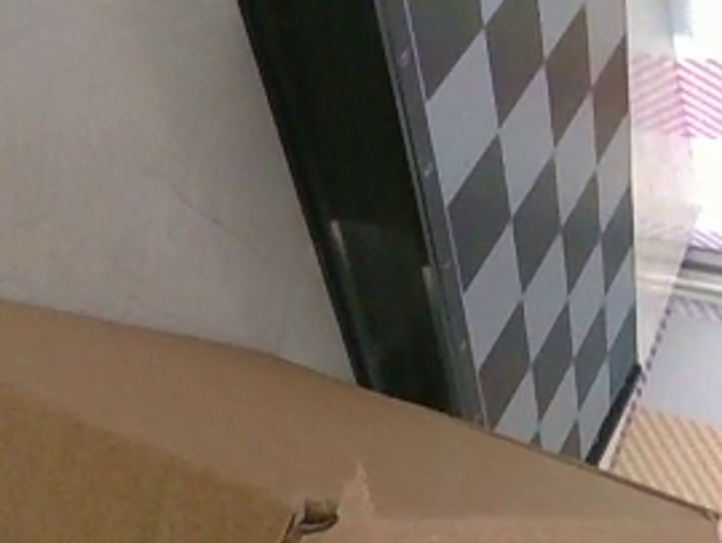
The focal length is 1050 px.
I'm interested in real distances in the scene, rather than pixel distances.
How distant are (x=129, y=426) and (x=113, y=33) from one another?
6.42 inches

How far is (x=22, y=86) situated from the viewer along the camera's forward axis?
227 millimetres

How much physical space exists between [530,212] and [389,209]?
0.094 metres

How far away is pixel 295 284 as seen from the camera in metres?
0.346

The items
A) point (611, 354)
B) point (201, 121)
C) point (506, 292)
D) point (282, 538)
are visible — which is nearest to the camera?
point (282, 538)

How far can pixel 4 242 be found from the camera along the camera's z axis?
231 mm

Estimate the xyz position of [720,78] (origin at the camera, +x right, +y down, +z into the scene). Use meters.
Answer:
(0.220, -0.119, 0.693)

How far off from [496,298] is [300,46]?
0.135 m

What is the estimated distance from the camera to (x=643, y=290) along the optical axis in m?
0.740

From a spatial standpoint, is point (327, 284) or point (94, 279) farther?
point (327, 284)

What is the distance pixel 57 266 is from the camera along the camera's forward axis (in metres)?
0.247

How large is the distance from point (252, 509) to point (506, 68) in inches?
11.03

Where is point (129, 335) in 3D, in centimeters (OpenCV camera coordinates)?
(-5.4, 1.5, 24.2)

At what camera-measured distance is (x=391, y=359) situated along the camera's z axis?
0.383 metres

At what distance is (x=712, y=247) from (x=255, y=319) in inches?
24.80

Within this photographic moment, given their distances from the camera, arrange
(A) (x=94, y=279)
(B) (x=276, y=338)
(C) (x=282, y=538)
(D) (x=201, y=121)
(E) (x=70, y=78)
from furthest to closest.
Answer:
(B) (x=276, y=338), (D) (x=201, y=121), (A) (x=94, y=279), (E) (x=70, y=78), (C) (x=282, y=538)

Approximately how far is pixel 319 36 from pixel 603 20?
0.175m

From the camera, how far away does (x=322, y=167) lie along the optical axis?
0.328 metres

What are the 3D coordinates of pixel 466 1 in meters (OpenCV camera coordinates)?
(0.030, -0.079, 0.320)

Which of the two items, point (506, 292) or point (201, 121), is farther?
point (506, 292)

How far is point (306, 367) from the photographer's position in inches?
13.34

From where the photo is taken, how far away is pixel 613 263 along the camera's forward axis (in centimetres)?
51.5

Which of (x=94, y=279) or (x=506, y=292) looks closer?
(x=94, y=279)
